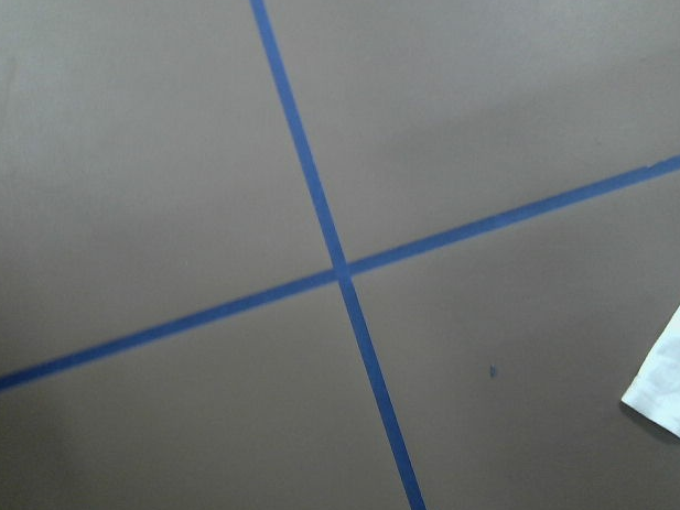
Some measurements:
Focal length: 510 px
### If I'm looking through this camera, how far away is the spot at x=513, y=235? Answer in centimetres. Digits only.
37.0

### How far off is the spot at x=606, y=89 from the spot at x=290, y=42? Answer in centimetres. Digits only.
23.6

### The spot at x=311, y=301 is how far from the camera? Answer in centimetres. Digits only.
36.9

